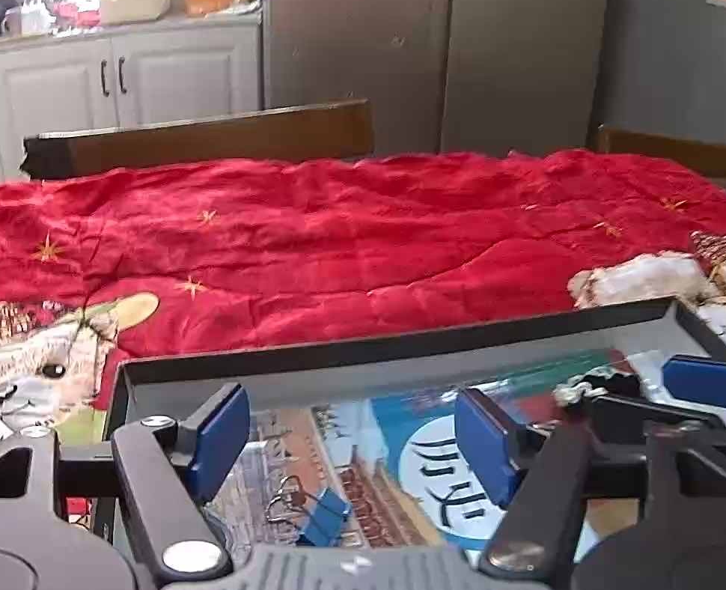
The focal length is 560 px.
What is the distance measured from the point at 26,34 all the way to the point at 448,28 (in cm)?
131.2

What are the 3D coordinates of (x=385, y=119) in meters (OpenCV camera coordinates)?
(0.058, -0.443, 1.361)

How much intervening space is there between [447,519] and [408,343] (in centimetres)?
9.1

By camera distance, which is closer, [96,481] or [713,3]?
[96,481]

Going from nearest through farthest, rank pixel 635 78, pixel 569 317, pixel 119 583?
pixel 119 583 → pixel 569 317 → pixel 635 78

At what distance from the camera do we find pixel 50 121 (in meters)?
1.499

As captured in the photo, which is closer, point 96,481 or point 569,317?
point 96,481

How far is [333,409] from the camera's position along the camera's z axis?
0.270 meters

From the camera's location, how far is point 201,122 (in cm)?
65.7

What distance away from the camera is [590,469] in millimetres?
88

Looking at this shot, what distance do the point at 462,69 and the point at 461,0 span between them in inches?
7.12

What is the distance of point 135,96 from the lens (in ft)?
5.010

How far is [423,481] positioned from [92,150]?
59.3 centimetres

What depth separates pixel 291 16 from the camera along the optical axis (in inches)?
46.68

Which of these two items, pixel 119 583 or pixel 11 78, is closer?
pixel 119 583

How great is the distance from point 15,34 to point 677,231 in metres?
1.864

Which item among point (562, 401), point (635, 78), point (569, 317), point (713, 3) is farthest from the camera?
point (635, 78)

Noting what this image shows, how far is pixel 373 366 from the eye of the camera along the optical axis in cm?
27.5

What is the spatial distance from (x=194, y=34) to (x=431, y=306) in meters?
1.471

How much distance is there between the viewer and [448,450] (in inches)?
9.94

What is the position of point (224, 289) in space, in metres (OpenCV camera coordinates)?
(-0.093, -0.003, 0.367)

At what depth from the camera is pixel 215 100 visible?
1588 millimetres

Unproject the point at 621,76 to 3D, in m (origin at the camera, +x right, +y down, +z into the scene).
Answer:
(0.735, -0.607, 1.368)
